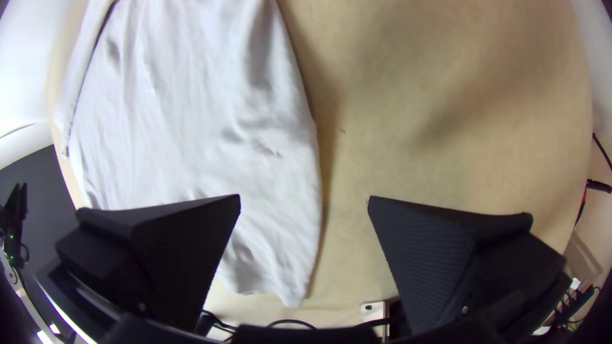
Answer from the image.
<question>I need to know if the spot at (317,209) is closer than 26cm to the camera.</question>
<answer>Yes</answer>
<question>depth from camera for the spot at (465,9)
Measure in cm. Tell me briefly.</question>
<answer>Its depth is about 9.3cm.</answer>
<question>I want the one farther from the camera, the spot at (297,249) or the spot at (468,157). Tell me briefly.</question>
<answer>The spot at (297,249), it's more distant.</answer>
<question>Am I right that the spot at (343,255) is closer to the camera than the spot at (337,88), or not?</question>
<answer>No</answer>
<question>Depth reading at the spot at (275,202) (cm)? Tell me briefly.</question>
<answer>About 16.5cm from the camera.</answer>
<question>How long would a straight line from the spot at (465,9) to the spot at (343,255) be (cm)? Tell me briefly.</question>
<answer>About 21.1cm apart.</answer>
